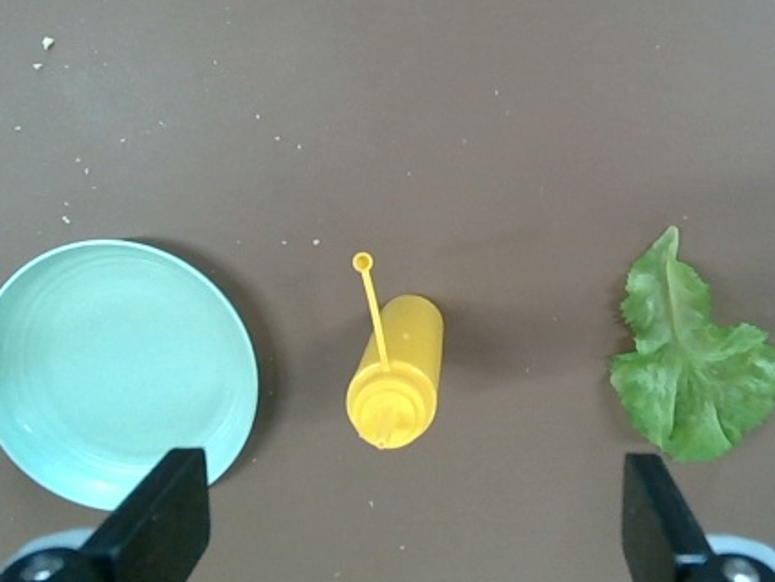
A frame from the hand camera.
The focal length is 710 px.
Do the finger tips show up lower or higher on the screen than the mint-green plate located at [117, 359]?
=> lower
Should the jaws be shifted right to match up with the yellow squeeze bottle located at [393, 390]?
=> nope
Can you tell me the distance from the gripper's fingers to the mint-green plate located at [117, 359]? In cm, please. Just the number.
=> 42.4
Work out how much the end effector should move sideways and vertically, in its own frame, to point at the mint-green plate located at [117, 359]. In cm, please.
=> left: 24.0 and down: 8.7
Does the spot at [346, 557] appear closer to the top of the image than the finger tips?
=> nope
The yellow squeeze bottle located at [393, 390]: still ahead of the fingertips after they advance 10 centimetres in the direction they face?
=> yep
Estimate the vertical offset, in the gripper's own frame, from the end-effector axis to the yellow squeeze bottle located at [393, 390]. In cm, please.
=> down: 5.3
